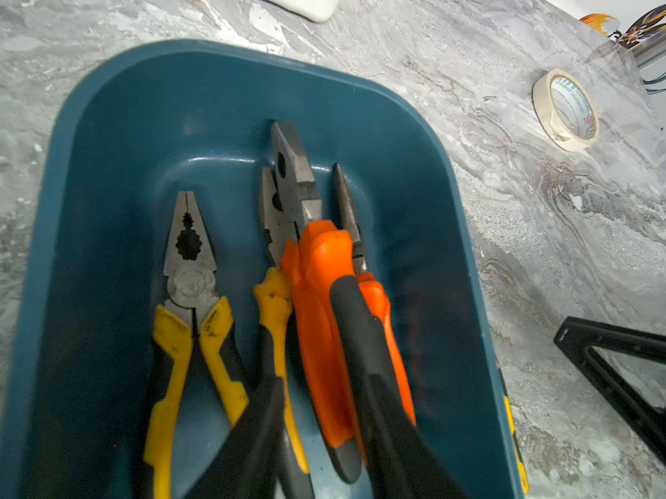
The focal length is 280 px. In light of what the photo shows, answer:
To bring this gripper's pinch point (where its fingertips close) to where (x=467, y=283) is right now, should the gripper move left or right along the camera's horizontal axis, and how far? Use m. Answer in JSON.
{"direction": "right", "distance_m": 0.066}

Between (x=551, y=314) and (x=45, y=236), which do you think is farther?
(x=551, y=314)

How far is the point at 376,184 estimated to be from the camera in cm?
17.8

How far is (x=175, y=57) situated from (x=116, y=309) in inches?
3.84

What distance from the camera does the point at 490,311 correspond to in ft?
0.738

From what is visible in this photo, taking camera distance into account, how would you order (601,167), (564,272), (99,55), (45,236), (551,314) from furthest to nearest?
(601,167), (564,272), (551,314), (99,55), (45,236)

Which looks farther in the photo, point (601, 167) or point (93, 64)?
point (601, 167)

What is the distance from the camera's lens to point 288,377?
15.1 centimetres

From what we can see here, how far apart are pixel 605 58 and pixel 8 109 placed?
0.701 metres

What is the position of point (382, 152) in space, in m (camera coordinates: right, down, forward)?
(0.029, -0.054, 0.163)

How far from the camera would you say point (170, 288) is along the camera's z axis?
12.4 centimetres

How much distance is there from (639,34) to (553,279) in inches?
22.35

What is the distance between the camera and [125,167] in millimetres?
116

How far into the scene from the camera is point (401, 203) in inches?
6.61

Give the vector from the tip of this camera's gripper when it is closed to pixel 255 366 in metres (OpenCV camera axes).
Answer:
(-0.036, 0.011, 0.047)

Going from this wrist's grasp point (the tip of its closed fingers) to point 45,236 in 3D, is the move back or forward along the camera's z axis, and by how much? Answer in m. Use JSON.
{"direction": "back", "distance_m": 0.023}

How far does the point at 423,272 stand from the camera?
15.6 centimetres

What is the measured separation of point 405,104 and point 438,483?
14.0 centimetres

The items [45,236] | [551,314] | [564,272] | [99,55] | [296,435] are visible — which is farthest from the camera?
[564,272]

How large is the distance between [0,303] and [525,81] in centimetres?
47.3

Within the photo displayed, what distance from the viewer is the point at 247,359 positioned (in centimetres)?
14.4

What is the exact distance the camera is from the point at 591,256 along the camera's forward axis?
300mm

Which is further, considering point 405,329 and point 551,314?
point 551,314

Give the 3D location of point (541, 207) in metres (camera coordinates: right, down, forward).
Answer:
(0.208, -0.040, 0.285)

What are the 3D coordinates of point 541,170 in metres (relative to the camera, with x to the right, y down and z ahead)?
(0.219, -0.079, 0.299)

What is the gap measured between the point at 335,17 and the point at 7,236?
0.836 ft

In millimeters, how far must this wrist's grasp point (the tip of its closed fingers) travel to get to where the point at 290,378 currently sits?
60
